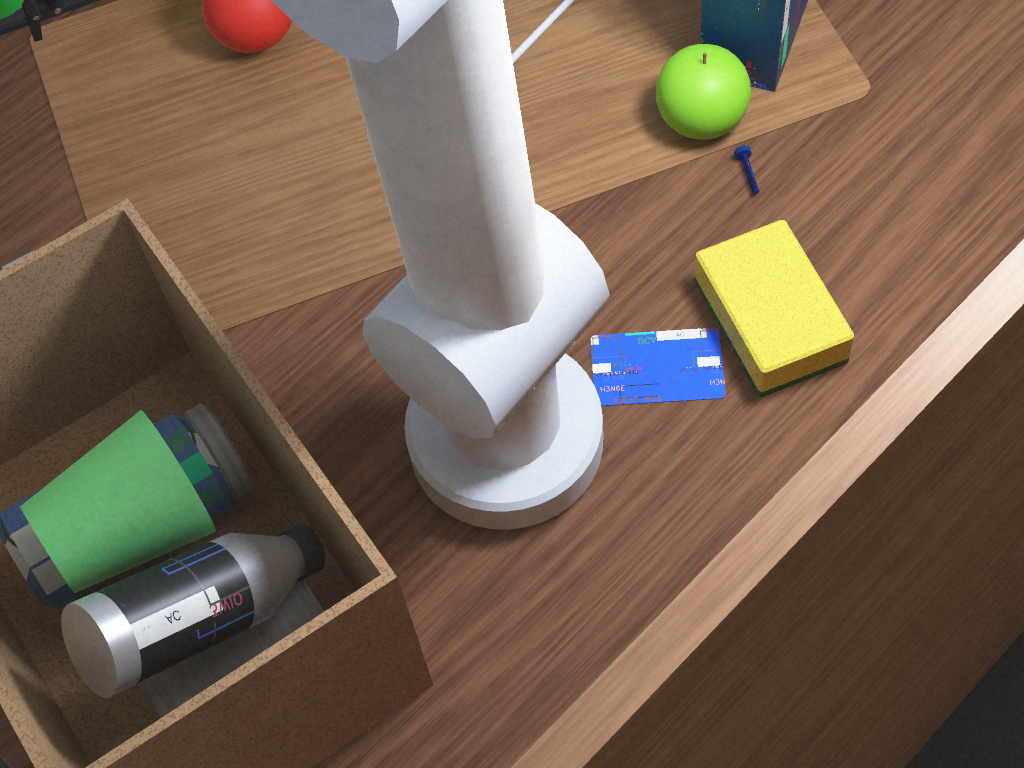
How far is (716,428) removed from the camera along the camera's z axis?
106.6 cm

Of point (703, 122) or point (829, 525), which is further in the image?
point (703, 122)

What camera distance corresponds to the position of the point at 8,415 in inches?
41.40

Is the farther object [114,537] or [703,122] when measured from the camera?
[703,122]

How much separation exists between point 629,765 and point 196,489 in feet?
1.29

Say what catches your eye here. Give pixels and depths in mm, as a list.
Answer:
- card (658, 366): 1090 mm
- sponge (773, 308): 1066 mm

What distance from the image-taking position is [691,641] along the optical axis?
2.137ft

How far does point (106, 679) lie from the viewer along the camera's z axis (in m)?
0.86

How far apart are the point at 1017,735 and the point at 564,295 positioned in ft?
3.62

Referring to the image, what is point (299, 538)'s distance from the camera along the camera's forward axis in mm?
940

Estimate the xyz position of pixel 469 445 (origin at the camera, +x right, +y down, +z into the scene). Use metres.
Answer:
(-0.026, 0.038, 1.005)

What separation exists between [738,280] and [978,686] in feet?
2.98

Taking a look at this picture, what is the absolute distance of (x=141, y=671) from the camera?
2.823 ft

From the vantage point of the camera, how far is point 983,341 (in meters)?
0.71

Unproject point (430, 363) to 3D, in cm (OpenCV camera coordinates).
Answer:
(-4.4, -1.1, 89.2)

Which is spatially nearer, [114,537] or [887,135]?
[114,537]

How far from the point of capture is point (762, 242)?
3.581ft

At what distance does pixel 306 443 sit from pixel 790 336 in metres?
0.32
